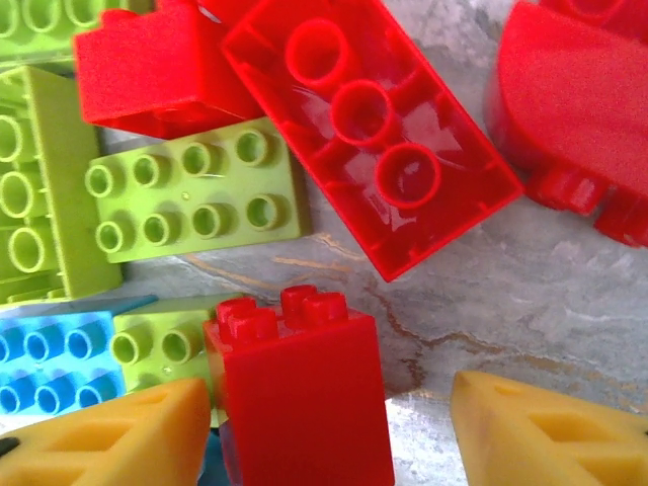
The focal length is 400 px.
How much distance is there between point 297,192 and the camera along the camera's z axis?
0.331 feet

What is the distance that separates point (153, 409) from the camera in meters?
0.074

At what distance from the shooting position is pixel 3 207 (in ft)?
0.370

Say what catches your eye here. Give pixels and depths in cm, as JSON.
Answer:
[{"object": "bench", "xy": [507, 294], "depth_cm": 9.6}, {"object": "lime brick", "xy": [162, 345], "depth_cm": 10.2}, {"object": "upturned red brick", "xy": [370, 142], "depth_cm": 7.9}, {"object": "small red brick", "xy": [299, 390], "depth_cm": 7.6}, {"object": "blue brick", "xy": [50, 359], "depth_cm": 12.0}]

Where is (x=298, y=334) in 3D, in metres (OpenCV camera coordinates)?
(-0.005, 0.018, 0.077)

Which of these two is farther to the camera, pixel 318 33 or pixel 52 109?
pixel 52 109

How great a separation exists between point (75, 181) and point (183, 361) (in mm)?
61

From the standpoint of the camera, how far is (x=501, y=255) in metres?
0.095

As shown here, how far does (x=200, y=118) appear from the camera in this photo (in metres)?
0.097

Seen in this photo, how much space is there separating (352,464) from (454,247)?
0.054 metres

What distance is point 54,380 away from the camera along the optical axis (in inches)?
4.64

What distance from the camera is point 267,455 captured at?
0.247 ft

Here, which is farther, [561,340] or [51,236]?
[51,236]

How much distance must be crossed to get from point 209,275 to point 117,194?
35mm

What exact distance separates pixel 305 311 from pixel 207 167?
1.80 inches

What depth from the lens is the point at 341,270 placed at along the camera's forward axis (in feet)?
0.353

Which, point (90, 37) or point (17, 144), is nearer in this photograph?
point (90, 37)

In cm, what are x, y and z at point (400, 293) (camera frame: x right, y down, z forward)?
(2.0, 1.3, 10.4)
